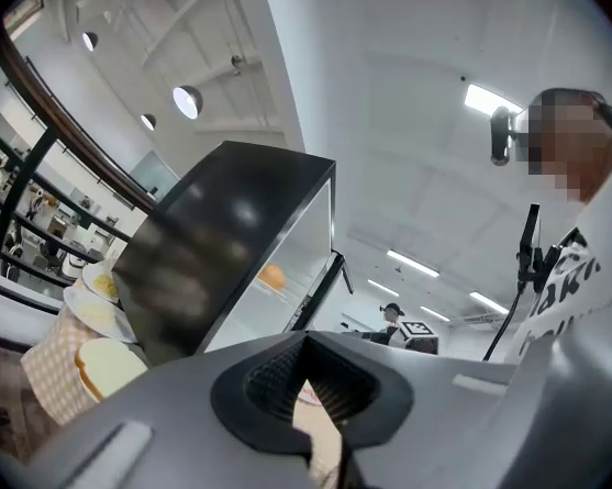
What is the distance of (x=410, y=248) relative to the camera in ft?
12.983

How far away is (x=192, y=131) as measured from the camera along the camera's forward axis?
3.207 m

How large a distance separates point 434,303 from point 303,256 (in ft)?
23.498

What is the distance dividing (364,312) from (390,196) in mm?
4734

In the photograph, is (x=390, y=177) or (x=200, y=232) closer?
(x=200, y=232)

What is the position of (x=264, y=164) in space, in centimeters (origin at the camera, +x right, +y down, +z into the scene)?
(-8.5, -16.4, 31.8)

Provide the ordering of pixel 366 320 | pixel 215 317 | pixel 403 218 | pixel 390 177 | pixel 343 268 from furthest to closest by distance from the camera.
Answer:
pixel 366 320, pixel 403 218, pixel 390 177, pixel 343 268, pixel 215 317

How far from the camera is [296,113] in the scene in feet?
3.871

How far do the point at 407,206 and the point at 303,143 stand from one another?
2.642 meters

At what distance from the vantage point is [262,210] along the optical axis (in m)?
0.260

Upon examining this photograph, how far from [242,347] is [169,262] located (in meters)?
0.261

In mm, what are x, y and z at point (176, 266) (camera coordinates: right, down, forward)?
(-218, 35, 237)

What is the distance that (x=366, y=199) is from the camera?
11.707 feet

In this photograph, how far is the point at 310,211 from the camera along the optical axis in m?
0.428

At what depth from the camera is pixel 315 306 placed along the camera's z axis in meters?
0.577

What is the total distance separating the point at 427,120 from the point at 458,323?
774.6 centimetres

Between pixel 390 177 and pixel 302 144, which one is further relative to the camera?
pixel 390 177

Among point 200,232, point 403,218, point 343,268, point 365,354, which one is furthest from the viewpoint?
point 403,218

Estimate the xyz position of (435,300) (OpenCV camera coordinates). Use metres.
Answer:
(4.836, 2.052, 5.018)

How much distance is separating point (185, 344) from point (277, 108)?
5.482 ft

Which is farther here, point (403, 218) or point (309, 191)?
point (403, 218)

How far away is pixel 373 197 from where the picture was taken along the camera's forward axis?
3.408 m

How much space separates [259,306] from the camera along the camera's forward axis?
57.4 centimetres
